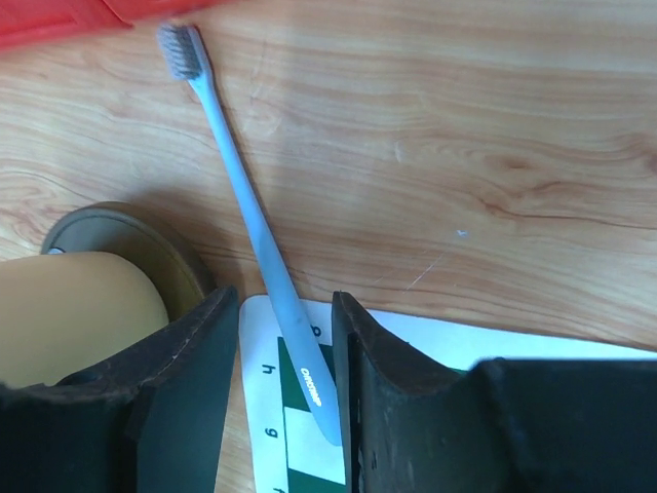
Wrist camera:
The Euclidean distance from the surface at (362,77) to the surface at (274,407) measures 15 centimeters.
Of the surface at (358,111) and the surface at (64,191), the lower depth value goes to the surface at (358,111).
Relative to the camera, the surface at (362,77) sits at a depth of 15 centimeters.
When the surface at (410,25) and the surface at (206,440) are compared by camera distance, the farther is the surface at (410,25).
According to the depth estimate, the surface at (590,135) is 13 centimeters from the camera.
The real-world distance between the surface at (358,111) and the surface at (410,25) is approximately 3 centimeters.
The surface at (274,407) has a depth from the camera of 21 centimeters.
